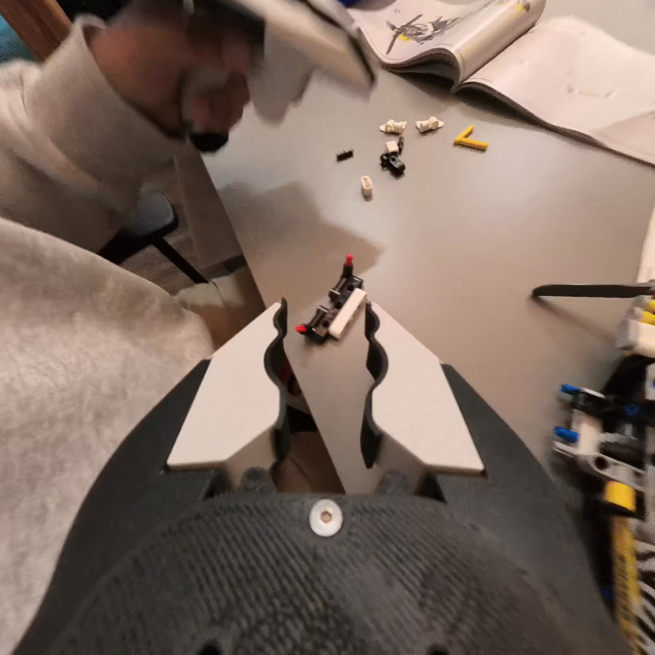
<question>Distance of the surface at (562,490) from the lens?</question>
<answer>~0.136 meters</answer>
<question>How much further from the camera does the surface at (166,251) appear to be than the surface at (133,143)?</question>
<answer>~0.444 meters</answer>
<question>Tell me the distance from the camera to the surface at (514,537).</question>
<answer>~0.051 meters</answer>
